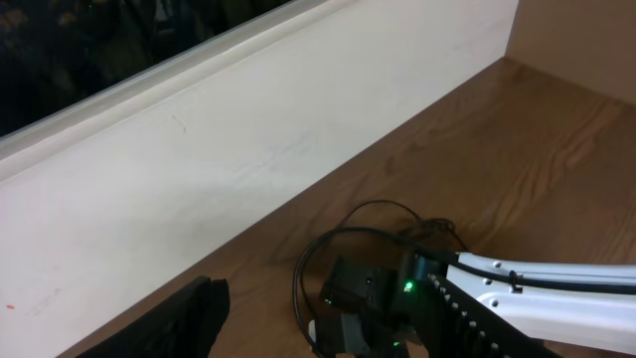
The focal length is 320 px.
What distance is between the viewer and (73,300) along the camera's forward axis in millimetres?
555

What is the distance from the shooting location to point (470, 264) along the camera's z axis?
0.30 metres

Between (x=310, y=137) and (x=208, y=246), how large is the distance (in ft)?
1.03

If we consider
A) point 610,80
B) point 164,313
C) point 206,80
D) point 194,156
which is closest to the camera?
point 164,313

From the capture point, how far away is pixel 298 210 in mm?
732

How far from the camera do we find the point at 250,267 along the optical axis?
662mm

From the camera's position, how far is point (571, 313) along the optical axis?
9.34 inches

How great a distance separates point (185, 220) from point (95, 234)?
0.462 feet

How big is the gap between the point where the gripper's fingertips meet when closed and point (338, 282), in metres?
0.28

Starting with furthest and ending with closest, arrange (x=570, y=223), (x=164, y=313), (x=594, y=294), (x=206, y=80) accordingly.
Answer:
(x=570, y=223), (x=206, y=80), (x=594, y=294), (x=164, y=313)

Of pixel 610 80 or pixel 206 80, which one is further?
pixel 610 80

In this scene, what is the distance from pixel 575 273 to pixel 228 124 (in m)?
0.49

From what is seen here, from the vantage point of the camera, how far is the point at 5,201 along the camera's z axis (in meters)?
0.41

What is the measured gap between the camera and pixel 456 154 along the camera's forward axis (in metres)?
0.76

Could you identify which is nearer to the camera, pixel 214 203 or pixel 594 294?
pixel 594 294

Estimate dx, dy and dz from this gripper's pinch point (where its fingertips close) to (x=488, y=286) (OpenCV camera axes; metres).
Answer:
(0.145, 0.058, 0.179)

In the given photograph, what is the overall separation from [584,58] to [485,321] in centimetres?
101.7

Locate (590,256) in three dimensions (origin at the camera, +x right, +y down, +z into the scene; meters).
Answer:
(0.479, 0.135, 0.565)

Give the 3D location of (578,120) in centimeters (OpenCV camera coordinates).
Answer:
(61.9, -14.1, 76.4)

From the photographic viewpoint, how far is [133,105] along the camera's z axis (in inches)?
17.41

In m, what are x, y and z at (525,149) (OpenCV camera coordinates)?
(0.471, -0.069, 0.737)

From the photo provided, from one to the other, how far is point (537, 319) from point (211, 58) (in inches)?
19.30

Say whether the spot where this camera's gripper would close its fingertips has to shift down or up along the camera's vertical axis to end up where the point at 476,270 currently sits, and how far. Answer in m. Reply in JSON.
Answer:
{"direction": "down", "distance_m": 0.048}

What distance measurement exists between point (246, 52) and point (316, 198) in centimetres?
36.2

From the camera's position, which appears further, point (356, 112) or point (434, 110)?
point (434, 110)

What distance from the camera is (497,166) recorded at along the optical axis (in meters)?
0.72

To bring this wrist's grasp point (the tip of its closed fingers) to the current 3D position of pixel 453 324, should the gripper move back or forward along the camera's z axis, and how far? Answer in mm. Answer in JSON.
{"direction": "back", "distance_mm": 19}
